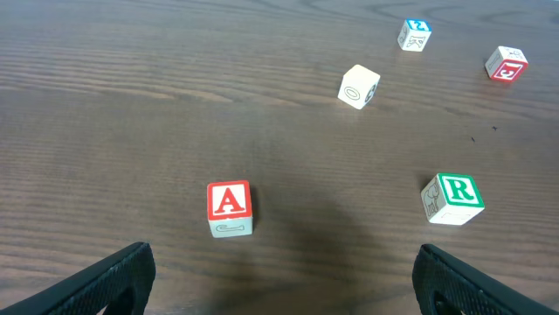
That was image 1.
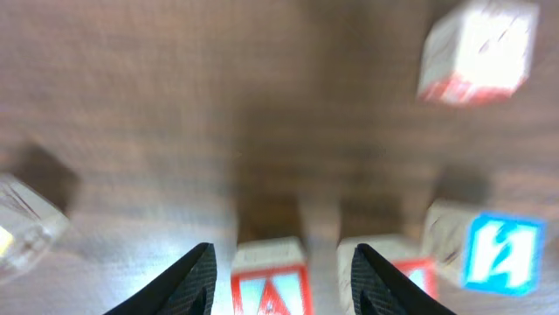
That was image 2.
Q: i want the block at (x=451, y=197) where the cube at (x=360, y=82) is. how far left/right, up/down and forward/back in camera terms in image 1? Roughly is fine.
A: 48 millimetres to the left, 107 millimetres up, 77 millimetres forward
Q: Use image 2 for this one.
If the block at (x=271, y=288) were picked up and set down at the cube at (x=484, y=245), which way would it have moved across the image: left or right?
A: Right
